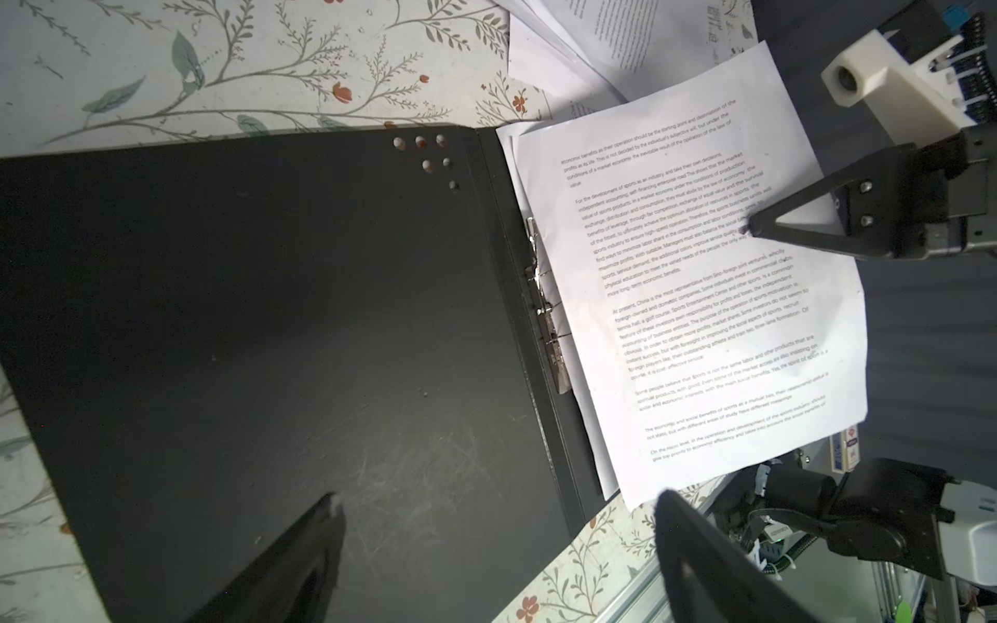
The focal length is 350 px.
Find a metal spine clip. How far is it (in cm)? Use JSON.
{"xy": [545, 310], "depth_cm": 27.2}
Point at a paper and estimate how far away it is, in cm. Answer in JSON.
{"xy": [718, 321], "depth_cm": 27.4}
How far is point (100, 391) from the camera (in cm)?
15.3
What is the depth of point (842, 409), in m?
0.28
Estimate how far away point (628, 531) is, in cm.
31.7
